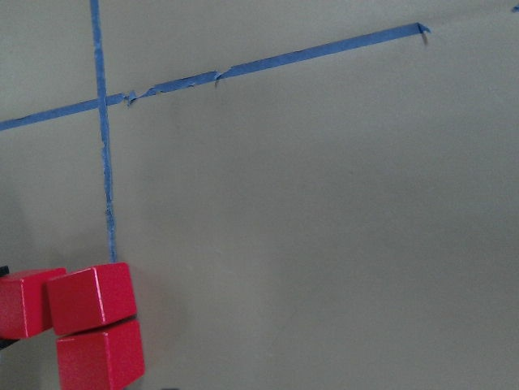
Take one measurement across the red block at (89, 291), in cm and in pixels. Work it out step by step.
True span ≈ 4.9 cm
Edge pixels: (85, 269), (97, 327)
Apparent span = sqrt((97 - 85)^2 + (327 - 269)^2) = 59 px
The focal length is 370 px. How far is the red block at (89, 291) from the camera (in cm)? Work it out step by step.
Depth = focal length * true span / apparent span = 370 * 4.9 / 59 = 30.7 cm
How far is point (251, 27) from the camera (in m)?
0.36
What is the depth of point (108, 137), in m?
0.38
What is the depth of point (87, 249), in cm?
37.6
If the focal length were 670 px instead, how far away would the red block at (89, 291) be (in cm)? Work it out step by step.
Depth = focal length * true span / apparent span = 670 * 4.9 / 59 = 55.6 cm
